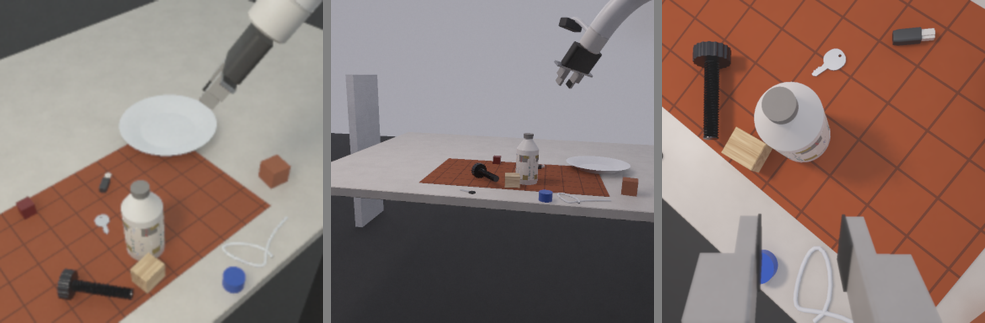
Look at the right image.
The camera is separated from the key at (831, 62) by 18.0 inches.
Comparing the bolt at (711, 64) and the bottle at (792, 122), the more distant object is the bolt.
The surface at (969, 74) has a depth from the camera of 17.6 inches.
